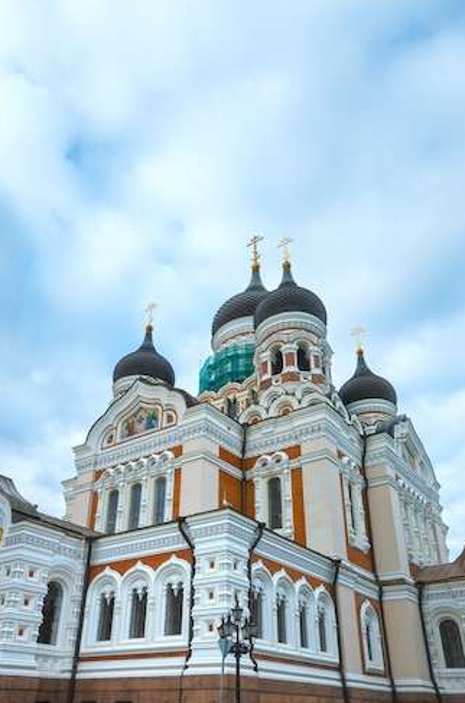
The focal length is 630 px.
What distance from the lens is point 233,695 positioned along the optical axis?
1320cm

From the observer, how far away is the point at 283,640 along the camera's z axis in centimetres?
1626

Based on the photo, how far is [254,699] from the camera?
44.7ft

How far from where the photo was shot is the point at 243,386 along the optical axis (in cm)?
3169

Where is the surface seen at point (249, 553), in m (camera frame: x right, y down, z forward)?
(0.40, 4.96, 15.42)

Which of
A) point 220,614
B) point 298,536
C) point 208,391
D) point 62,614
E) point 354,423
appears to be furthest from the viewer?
point 208,391

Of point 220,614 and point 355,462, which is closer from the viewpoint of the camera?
point 220,614

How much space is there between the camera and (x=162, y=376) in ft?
95.6

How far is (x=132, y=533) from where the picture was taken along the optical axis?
16930 mm

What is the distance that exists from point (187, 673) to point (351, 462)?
11.4 metres

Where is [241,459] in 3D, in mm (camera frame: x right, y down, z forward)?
(337, 4005, 23137)

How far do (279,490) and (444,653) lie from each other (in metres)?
7.87

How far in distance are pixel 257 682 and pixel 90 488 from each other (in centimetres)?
1142

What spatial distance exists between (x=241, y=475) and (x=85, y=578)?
7287mm

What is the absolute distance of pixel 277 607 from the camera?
1639 centimetres

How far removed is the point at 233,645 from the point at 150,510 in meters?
9.36

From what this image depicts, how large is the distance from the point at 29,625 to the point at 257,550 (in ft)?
19.3

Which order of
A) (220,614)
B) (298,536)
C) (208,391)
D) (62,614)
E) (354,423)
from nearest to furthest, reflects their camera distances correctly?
1. (220,614)
2. (62,614)
3. (298,536)
4. (354,423)
5. (208,391)

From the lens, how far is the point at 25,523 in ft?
52.5

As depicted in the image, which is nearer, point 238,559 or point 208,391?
point 238,559

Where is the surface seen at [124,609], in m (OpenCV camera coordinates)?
(-2.82, 6.78, 16.35)

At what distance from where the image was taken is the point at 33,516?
16828mm

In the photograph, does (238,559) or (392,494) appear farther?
(392,494)
